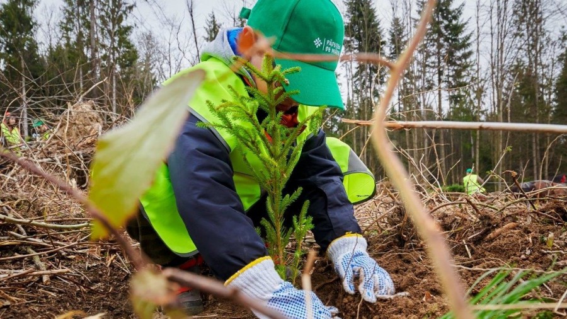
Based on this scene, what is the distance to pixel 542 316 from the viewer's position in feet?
2.73

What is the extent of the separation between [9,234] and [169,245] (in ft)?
3.73

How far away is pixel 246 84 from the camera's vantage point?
75.0 inches

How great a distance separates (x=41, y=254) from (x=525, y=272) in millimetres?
2126

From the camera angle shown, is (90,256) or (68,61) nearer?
(90,256)

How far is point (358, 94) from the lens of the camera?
20500 millimetres

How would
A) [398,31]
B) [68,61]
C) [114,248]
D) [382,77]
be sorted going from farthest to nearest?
[398,31] > [68,61] > [382,77] > [114,248]

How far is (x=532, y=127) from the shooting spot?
378 mm

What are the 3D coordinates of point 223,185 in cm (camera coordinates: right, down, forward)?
(-24, 10, 152)

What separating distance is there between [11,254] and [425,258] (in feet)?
7.05

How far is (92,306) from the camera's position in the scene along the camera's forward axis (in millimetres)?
1756

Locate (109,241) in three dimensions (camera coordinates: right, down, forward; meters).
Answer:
(-1.09, 0.51, 2.41)

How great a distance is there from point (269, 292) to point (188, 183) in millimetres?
500

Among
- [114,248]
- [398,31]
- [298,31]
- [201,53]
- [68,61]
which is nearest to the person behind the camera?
[298,31]

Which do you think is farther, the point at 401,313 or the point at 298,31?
the point at 298,31

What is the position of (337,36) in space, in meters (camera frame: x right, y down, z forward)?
(0.22, -0.51, 1.59)

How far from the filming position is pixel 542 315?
2.74 feet

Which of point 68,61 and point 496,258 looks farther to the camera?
point 68,61

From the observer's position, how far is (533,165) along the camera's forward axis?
66.0 ft

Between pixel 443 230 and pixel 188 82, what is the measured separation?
6.61 ft

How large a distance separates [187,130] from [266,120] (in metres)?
0.33

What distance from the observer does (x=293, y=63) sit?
1.59 m

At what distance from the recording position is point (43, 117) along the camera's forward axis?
5242 millimetres
